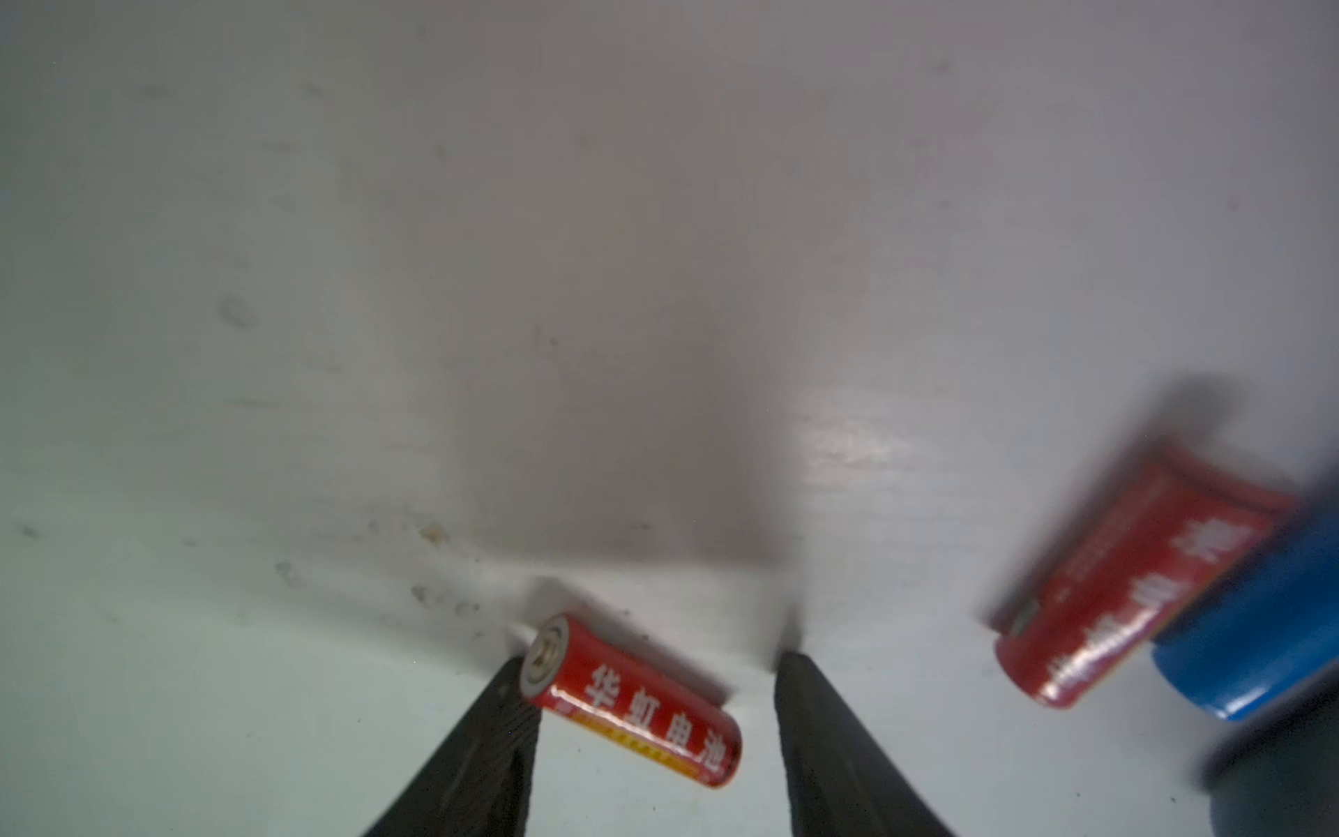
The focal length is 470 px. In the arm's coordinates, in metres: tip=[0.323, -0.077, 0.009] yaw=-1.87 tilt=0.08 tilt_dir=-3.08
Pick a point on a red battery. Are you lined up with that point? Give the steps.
Red battery: pixel (637, 704)
Going straight down, the gripper lands at: (664, 677)
Gap right in the picture: about -0.006 m
Gap up in the picture: about 0.006 m (measured in the arm's xy plane; from this camera angle, the point appears below the landing spot)
Picture right, in the arm's axes = (cos(yaw), sin(yaw)) = (cos(-1.87), sin(-1.87)) = (-0.295, -0.956)
Picture up, in the arm's axes = (-sin(yaw), cos(yaw)) = (0.956, -0.295)
Move = gap right * picture right + gap up * picture up = -0.006 * (-0.295, -0.956) + 0.006 * (0.956, -0.295) = (0.008, 0.004) m
Target = tip + move = (0.323, -0.077) + (0.008, 0.004) = (0.331, -0.073) m
Length of the move = sqrt(0.008^2 + 0.004^2) = 0.009 m
Lined up (within 0.02 m)? 0.009 < 0.02, so yes
